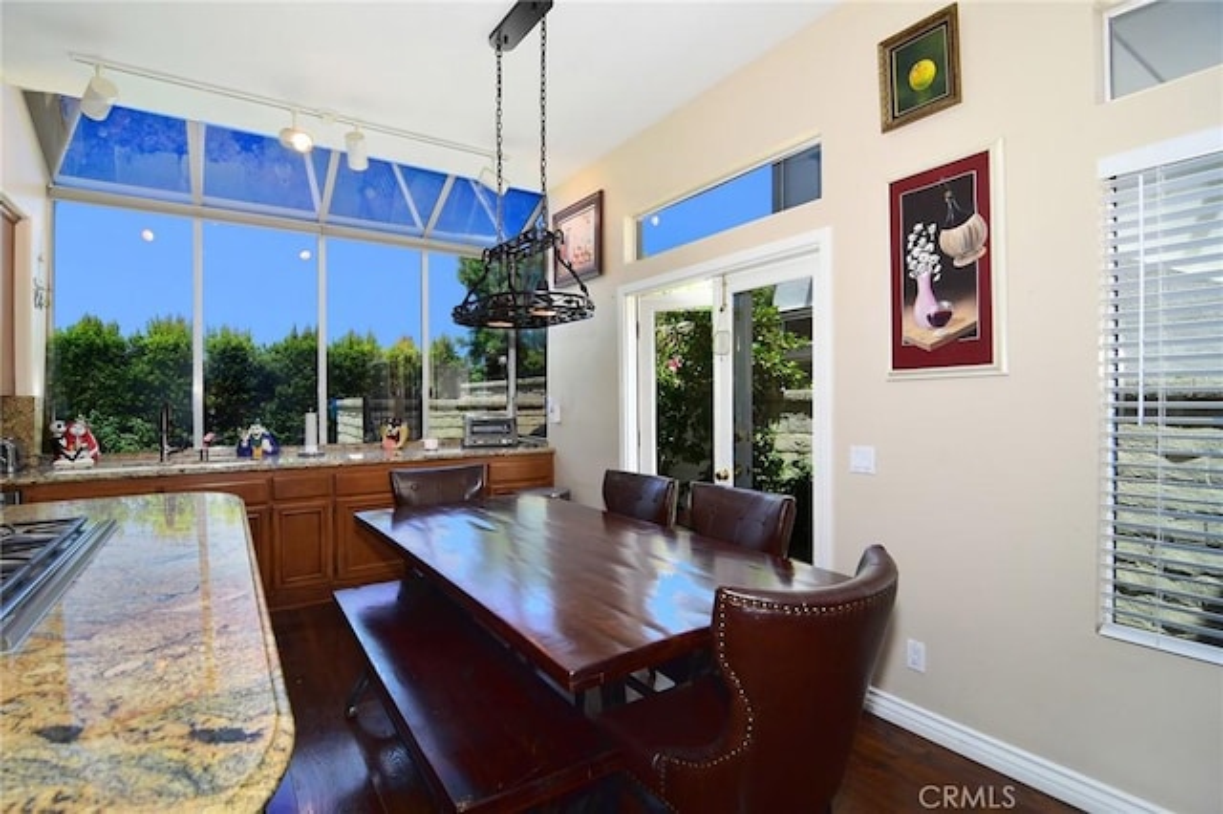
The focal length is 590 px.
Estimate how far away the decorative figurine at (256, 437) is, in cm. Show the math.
Edge pixels: (236, 448), (280, 448)
Actual span: about 30.8 cm
Span in the image = 280 - 236 = 44 px
Depth = focal length * actual span / span in the image = 590 * 30.8 / 44 = 413.0 cm
